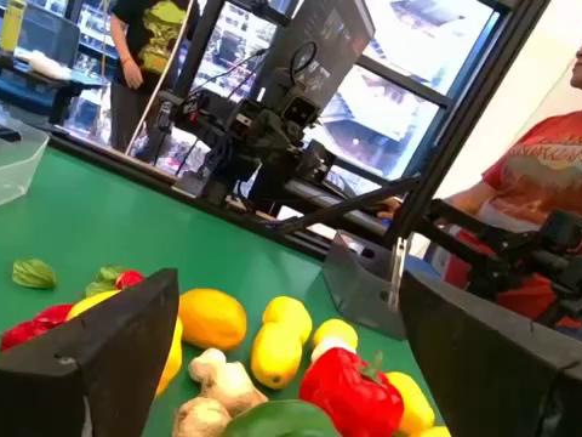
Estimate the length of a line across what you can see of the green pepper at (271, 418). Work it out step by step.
Physical size ~ 6.1 cm
Opposite edges: (235, 418), (329, 418)
Apparent size = 329 - 235 = 94 px
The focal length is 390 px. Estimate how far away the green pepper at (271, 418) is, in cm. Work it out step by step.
Depth = focal length * physical size / apparent size = 390 * 6.1 / 94 = 25.3 cm
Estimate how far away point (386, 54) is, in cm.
336.1
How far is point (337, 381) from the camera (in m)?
0.307
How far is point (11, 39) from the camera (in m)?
1.957
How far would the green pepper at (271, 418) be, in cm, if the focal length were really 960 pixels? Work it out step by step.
Depth = focal length * physical size / apparent size = 960 * 6.1 / 94 = 62.3 cm
